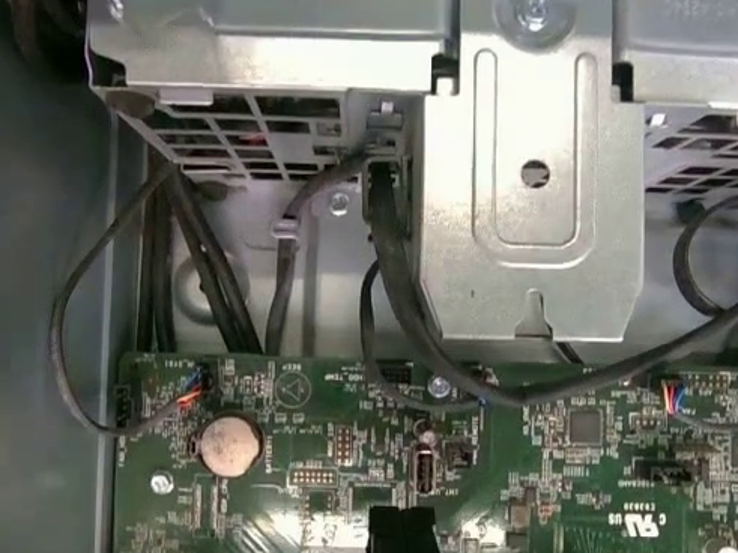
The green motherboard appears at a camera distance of 20.7 centimetres.
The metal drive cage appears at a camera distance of 12.8 centimetres.
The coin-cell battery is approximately 2.1 centimetres in width.
